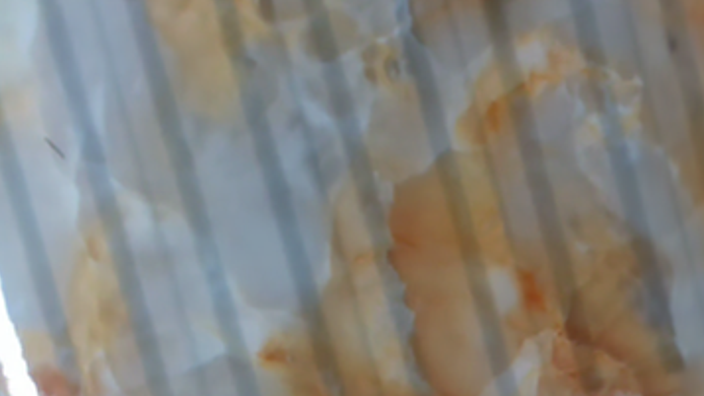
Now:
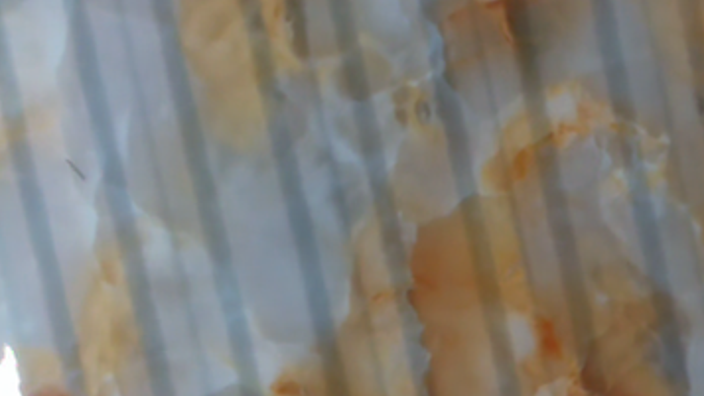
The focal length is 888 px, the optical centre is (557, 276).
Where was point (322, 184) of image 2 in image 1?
[296, 148]
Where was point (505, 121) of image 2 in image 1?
[476, 73]
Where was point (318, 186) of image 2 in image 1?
[292, 150]
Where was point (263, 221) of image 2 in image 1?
[240, 189]
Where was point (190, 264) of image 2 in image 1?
[171, 236]
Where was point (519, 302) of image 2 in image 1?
[499, 256]
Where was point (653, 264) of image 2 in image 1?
[632, 210]
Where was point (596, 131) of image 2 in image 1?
[567, 78]
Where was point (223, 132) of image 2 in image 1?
[195, 102]
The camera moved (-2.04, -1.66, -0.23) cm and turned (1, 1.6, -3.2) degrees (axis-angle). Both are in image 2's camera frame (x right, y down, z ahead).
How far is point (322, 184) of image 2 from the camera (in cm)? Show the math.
Same point in image 1: (296, 148)
Lens distortion: small
Corrected for the turn = (296, 148) rotated by (-1, -1.6, 3.2) degrees = (277, 148)
Disparity in x = 277 - 322 = -45 px
Pixels from centre = 277 - 557 = -280 px
Depth = (focal length * move right - pixels from centre * move ahead) / disparity = (888 * (-2.04) - (-280) * (-0.23)) / (-45) = (-1811.52 - 64.4) / (-45) = -1875.92 / (-45) = 41.7 cm
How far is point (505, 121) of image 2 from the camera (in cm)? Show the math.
Same point in image 1: (476, 73)
Lens distortion: small
Corrected for the turn = (476, 73) rotated by (-1, -1.6, 3.2) degrees = (462, 84)
Disparity in x = 462 - 505 = -43 px
Pixels from centre = 462 - 557 = -95 px
Depth = (focal length * move right - pixels from centre * move ahead) / disparity = (888 * (-2.04) - (-95) * (-0.23)) / (-43) = (-1811.52 - 21.85) / (-43) = -1833.37 / (-43) = 42.6 cm
